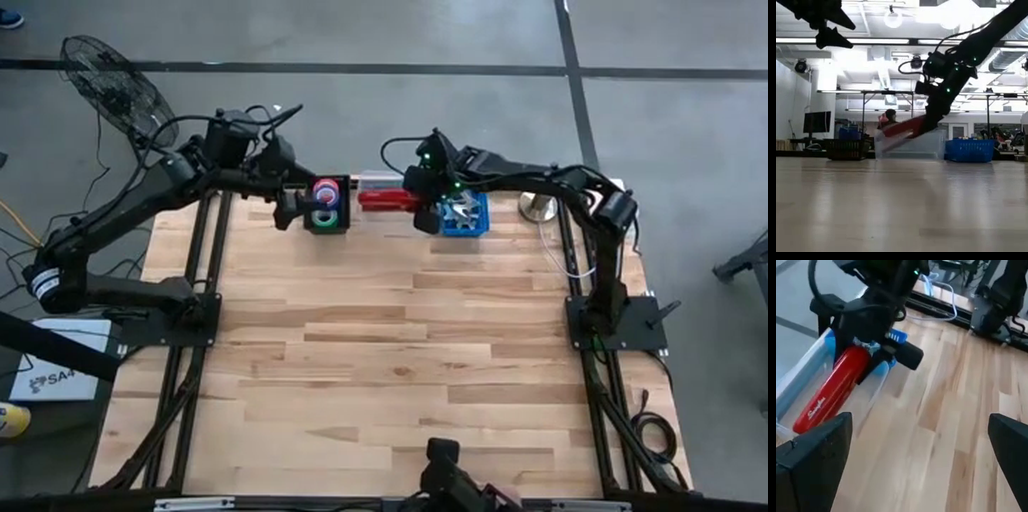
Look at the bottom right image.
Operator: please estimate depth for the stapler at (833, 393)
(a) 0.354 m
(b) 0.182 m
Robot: a
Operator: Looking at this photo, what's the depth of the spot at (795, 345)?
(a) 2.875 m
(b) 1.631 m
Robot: b
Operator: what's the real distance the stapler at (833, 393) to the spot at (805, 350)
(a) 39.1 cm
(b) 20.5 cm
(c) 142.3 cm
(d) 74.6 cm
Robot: c
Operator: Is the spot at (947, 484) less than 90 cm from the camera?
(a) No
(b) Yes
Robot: b
